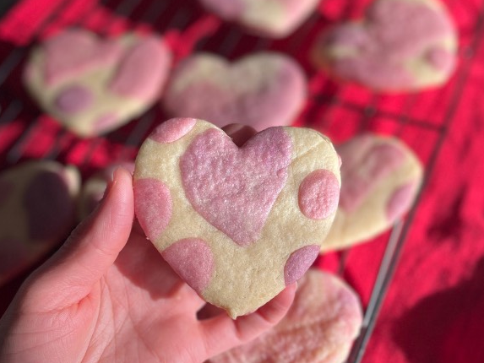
Looking through the camera, the spot at (40,298) is about 370 mm away.
Looking through the camera, the heart-shaped cookie seen at (235,207) is about 374 mm away.
Looking through the camera, the spot at (443,311) is about 510 mm away.
